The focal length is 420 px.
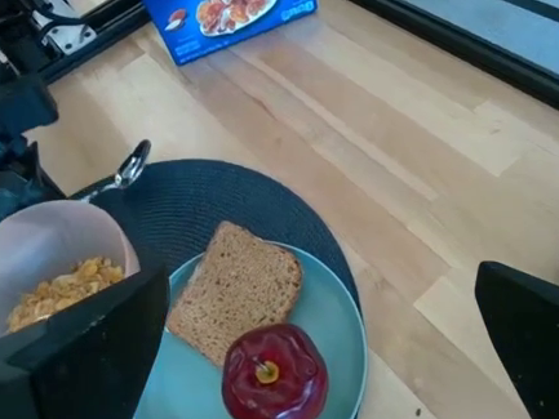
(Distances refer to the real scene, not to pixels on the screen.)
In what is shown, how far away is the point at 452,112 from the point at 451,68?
0.063 m

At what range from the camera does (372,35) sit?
50.4cm

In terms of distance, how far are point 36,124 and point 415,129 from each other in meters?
0.348

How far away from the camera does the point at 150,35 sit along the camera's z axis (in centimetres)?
60.0

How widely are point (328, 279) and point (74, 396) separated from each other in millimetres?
283

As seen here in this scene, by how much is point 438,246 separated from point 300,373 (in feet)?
0.572

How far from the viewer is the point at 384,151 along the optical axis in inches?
16.33

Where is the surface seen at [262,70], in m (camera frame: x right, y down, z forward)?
(-0.020, -0.170, 0.512)

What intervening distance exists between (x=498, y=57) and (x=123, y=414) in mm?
475

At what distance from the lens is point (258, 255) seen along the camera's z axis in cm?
34.7

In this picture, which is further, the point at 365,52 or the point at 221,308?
the point at 365,52

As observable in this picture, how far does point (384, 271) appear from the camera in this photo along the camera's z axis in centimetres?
35.2

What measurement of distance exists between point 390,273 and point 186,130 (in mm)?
281

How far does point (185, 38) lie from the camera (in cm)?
51.8

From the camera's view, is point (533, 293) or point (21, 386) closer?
point (21, 386)

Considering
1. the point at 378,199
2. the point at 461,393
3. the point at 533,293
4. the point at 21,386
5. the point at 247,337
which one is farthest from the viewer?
the point at 378,199

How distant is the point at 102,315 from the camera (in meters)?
0.076

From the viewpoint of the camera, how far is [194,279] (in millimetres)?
350

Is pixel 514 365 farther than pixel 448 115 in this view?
No

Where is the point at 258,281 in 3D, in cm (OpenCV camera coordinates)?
(-1.7, 5.9, 34.1)

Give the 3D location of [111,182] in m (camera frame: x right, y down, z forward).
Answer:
(-0.174, -0.028, 0.438)

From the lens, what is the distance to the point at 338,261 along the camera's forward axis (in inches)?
14.22

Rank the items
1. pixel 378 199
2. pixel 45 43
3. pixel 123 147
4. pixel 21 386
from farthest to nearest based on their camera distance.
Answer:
pixel 45 43
pixel 123 147
pixel 378 199
pixel 21 386
